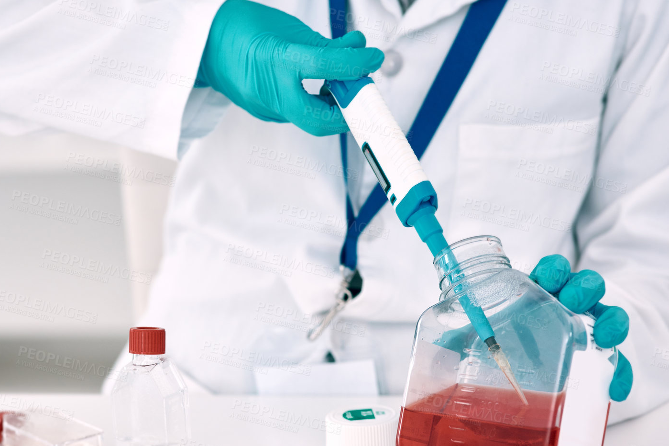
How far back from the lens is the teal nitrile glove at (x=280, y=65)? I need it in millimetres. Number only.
727
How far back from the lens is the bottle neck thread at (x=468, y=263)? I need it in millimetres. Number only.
614
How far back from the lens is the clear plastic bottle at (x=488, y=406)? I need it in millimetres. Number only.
581
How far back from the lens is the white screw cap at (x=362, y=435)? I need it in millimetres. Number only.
690
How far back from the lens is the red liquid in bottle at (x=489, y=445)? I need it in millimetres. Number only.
577
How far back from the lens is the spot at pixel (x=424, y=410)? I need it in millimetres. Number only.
600
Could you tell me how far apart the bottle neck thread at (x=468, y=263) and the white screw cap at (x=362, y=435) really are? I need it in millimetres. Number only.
149
